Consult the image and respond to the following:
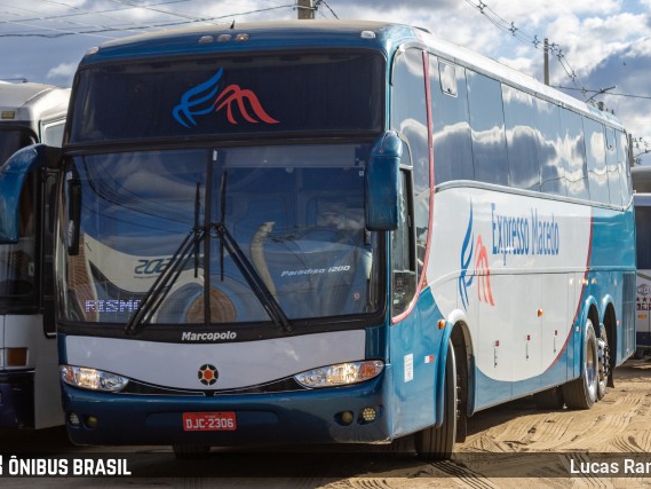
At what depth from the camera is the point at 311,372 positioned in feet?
35.8

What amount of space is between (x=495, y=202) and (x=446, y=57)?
185 centimetres

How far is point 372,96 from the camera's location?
11243 millimetres

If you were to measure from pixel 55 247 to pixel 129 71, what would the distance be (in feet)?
4.88

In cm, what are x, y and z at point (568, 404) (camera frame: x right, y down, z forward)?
(302, 199, 1880)

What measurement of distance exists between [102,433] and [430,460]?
297cm

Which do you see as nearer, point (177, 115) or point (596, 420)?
point (177, 115)

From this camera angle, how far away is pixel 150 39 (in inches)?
471

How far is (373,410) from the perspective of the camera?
432 inches

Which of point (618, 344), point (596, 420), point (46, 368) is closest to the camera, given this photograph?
point (46, 368)

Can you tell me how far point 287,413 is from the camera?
10.9 m

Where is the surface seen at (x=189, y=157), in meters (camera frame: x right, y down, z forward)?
(-1.02, -0.65, 11.27)

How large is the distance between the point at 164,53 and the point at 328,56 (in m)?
1.33

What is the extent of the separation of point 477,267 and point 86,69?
13.6ft

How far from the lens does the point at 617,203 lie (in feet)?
70.0

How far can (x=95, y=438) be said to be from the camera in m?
11.4

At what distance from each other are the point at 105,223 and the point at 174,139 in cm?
82

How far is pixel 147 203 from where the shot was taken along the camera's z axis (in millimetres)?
11256

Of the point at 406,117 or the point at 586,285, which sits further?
the point at 586,285

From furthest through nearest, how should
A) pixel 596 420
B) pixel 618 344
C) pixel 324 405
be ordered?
pixel 618 344
pixel 596 420
pixel 324 405

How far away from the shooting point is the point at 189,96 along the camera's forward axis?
455 inches

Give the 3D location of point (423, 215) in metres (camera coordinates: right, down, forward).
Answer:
(0.79, -0.23, 12.09)
